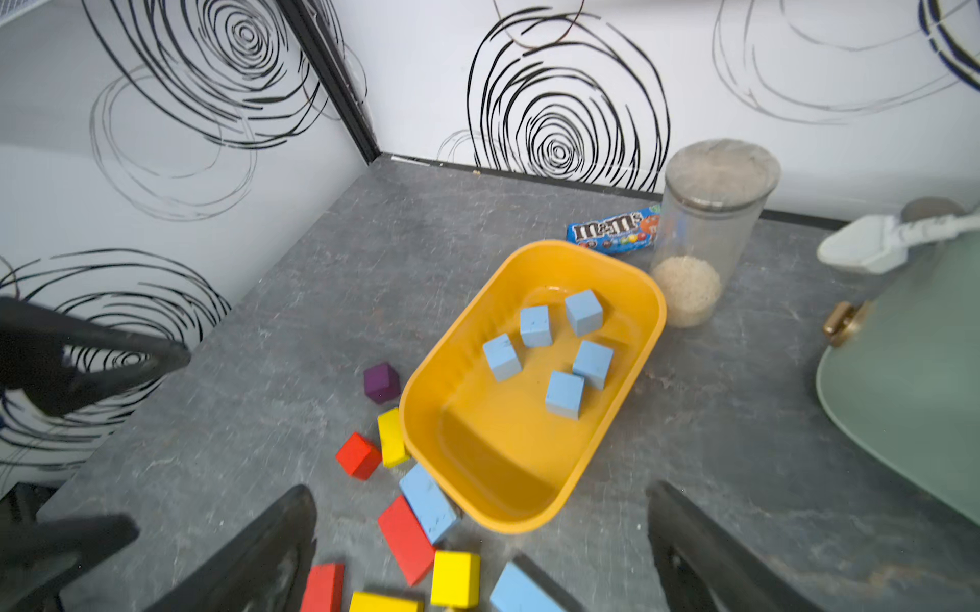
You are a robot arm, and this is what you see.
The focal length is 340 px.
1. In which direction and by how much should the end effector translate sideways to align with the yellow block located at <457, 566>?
The lateral shift required before the jaws line up with the yellow block located at <457, 566> is 1.8 centimeters left.
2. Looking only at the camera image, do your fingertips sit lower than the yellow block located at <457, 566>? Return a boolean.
False.
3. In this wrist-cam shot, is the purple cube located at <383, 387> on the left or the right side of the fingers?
The purple cube located at <383, 387> is positioned to the gripper's left.
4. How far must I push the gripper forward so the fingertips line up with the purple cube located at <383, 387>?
The approach-axis offset between the TCP and the purple cube located at <383, 387> is 22.9 centimeters.
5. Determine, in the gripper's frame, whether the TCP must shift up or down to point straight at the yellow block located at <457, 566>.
In the end effector's frame, the vertical direction toward the yellow block located at <457, 566> is down.
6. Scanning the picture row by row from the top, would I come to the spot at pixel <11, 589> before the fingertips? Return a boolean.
False.
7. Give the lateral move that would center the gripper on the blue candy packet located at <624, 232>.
The lateral shift required before the jaws line up with the blue candy packet located at <624, 232> is 17.4 centimeters right.
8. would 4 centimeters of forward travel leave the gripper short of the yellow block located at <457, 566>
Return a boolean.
true
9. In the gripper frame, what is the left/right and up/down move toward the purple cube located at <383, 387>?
In gripper coordinates, pointing the fingers straight at the purple cube located at <383, 387> calls for a shift of 10.6 centimeters left and 15.2 centimeters down.
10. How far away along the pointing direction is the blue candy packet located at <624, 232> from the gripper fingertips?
Depth-wise, along the approach, the blue candy packet located at <624, 232> lies in front of the fingers by 35.0 centimeters.
